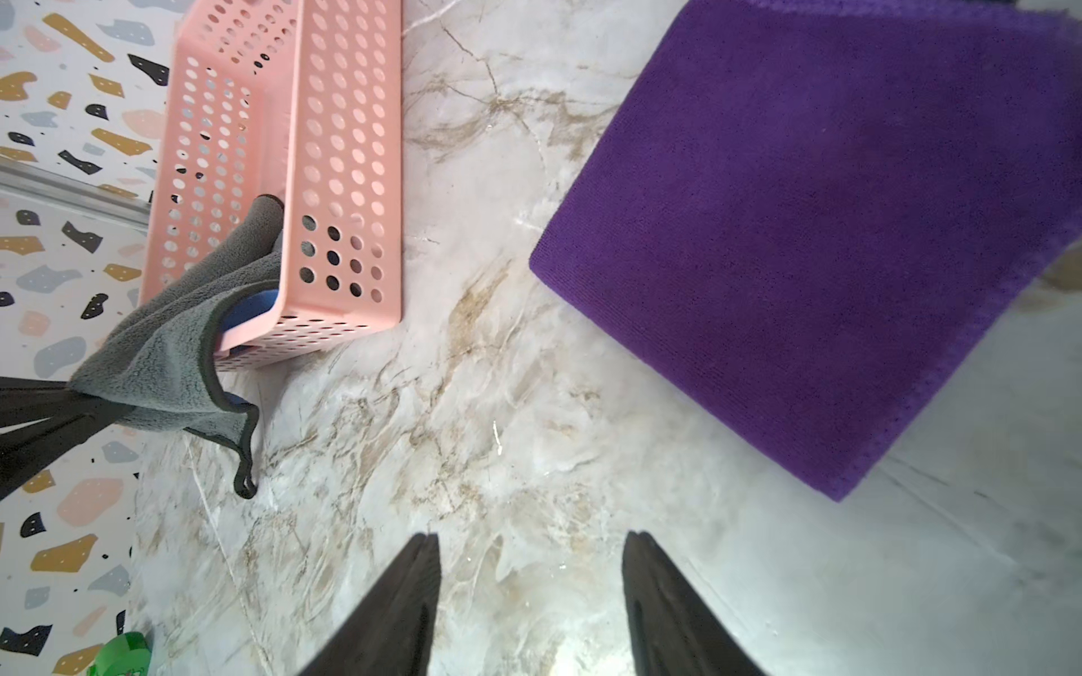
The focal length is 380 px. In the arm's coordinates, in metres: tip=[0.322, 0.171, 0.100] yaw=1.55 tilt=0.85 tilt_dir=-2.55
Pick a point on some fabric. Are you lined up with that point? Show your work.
Fabric: at (824, 195)
Going straight down, the gripper lands at: (643, 495)
Gap right in the picture ~ 0.075 m
Gap up in the picture ~ 0.106 m
Picture right, in the arm's axes = (cos(yaw), sin(yaw)) = (cos(1.55), sin(1.55)) = (0.021, 1.000)
Picture up, in the arm's axes = (-sin(yaw), cos(yaw)) = (-1.000, 0.021)
Move = gap right * picture right + gap up * picture up = 0.075 * (0.021, 1.000) + 0.106 * (-1.000, 0.021) = (-0.104, 0.077) m
Goal = tip + move = (0.322, 0.171) + (-0.104, 0.077) = (0.218, 0.248) m
Length of the move = sqrt((-0.104)**2 + 0.077**2) = 0.129 m
Lined up (within 0.02 m)? 0.129 >= 0.02, so no
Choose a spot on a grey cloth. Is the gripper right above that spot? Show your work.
Grey cloth: at (152, 367)
Going straight down, the gripper lands at: (643, 495)
Gap right in the picture ~ -0.276 m
Gap up in the picture ~ 0.057 m
Picture right, in the arm's axes = (cos(yaw), sin(yaw)) = (cos(1.55), sin(1.55)) = (0.021, 1.000)
Picture up, in the arm's axes = (-sin(yaw), cos(yaw)) = (-1.000, 0.021)
Move = gap right * picture right + gap up * picture up = -0.276 * (0.021, 1.000) + 0.057 * (-1.000, 0.021) = (-0.063, -0.275) m
Goal = tip + move = (0.322, 0.171) + (-0.063, -0.275) = (0.259, -0.104) m
Length of the move = sqrt((-0.063)**2 + (-0.275)**2) = 0.282 m
Lined up (within 0.02 m)? 0.282 >= 0.02, so no
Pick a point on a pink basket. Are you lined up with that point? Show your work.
Pink basket: at (317, 99)
Going straight down, the gripper lands at: (643, 495)
Gap right in the picture ~ -0.164 m
Gap up in the picture ~ 0.206 m
Picture right, in the arm's axes = (cos(yaw), sin(yaw)) = (cos(1.55), sin(1.55)) = (0.021, 1.000)
Picture up, in the arm's axes = (-sin(yaw), cos(yaw)) = (-1.000, 0.021)
Move = gap right * picture right + gap up * picture up = -0.164 * (0.021, 1.000) + 0.206 * (-1.000, 0.021) = (-0.209, -0.160) m
Goal = tip + move = (0.322, 0.171) + (-0.209, -0.160) = (0.113, 0.011) m
Length of the move = sqrt((-0.209)**2 + (-0.160)**2) = 0.263 m
Lined up (within 0.02 m)? 0.263 >= 0.02, so no
